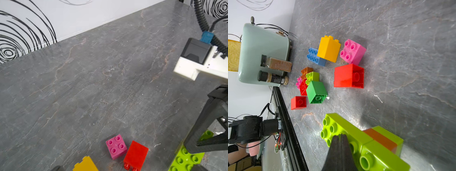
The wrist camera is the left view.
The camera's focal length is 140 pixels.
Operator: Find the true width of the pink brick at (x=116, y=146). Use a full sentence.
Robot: Measured across, the pink brick at (x=116, y=146) comes to 3.2 cm.
